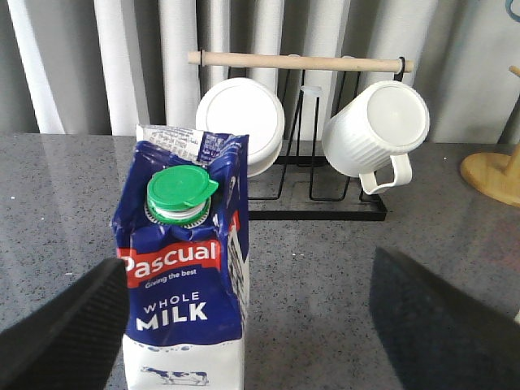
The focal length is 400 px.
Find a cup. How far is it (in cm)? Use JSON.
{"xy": [383, 123], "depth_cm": 38.4}
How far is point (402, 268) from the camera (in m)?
0.091
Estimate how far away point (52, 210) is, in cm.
46.1
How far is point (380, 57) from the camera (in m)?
0.591
